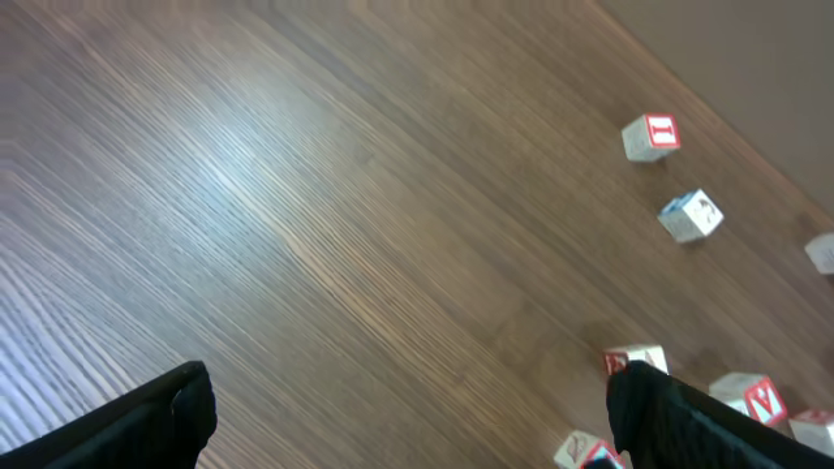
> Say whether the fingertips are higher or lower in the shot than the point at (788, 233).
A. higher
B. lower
B. lower
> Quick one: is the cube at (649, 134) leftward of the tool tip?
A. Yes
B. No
B. No
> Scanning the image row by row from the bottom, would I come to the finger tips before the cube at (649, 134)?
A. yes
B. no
A. yes
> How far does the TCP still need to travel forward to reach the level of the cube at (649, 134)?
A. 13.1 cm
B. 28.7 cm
B. 28.7 cm
